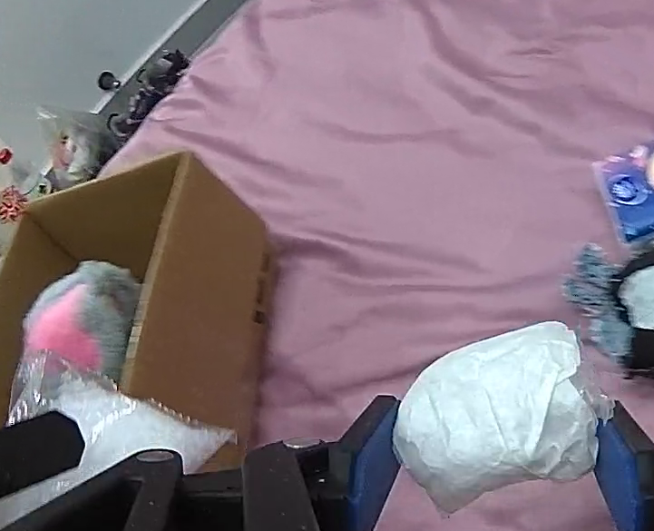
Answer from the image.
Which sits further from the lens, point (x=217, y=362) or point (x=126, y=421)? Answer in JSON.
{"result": "point (x=217, y=362)"}

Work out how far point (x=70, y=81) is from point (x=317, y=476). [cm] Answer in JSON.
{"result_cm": 153.5}

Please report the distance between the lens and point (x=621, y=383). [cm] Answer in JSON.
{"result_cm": 26.6}

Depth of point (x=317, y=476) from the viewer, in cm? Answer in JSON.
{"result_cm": 10.2}

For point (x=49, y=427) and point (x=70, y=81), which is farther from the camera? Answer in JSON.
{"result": "point (x=70, y=81)"}

